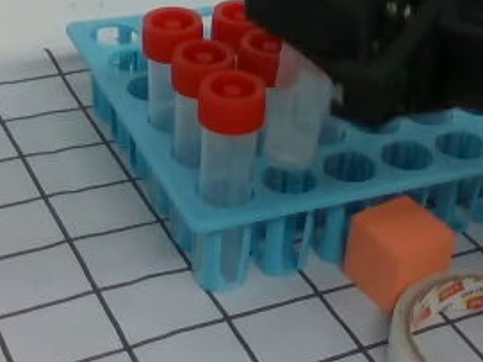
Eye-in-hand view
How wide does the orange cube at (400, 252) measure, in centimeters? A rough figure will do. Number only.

5

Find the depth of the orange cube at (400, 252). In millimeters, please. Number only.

488

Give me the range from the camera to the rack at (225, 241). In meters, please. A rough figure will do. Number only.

0.49

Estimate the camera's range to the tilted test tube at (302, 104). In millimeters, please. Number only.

469

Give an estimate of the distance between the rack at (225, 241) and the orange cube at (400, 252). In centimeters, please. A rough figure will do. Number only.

8

